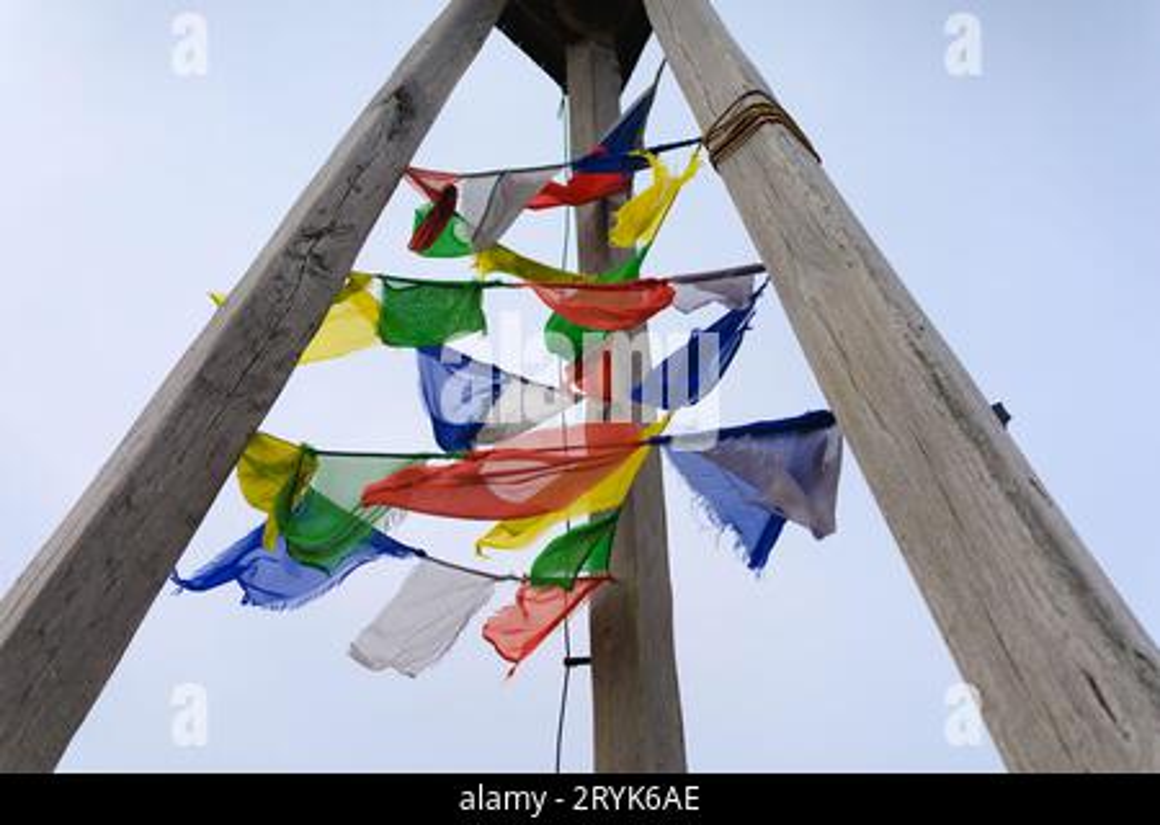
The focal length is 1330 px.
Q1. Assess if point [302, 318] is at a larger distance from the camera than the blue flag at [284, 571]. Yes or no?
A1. No.

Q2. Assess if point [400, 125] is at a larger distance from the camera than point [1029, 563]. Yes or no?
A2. Yes.

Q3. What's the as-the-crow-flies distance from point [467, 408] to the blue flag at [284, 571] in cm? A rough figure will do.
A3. From point [467, 408] to the blue flag at [284, 571] it is 37 cm.

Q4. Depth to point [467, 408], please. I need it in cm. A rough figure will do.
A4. The camera's distance to point [467, 408] comes out to 203 cm.

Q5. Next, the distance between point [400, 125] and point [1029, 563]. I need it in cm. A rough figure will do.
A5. distance from point [400, 125] to point [1029, 563] is roughly 89 cm

